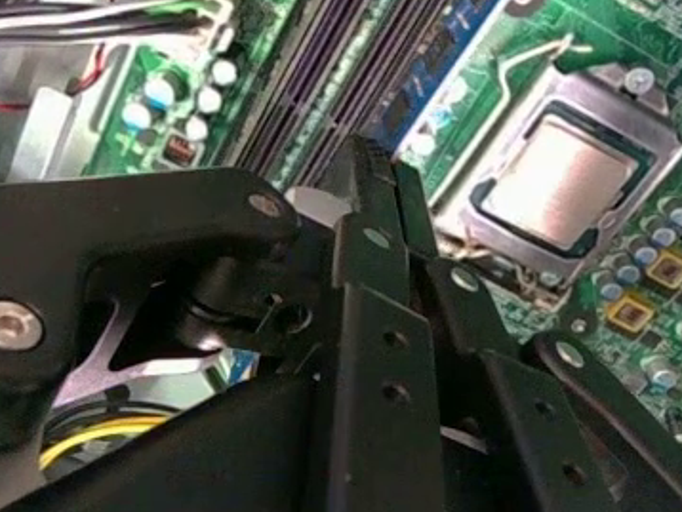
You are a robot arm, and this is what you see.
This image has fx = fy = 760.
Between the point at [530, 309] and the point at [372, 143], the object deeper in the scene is the point at [530, 309].
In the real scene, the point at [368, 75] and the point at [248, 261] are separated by 10 centimetres, point to point.
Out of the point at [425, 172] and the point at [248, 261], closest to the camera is the point at [248, 261].
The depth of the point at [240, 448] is 8 centimetres.
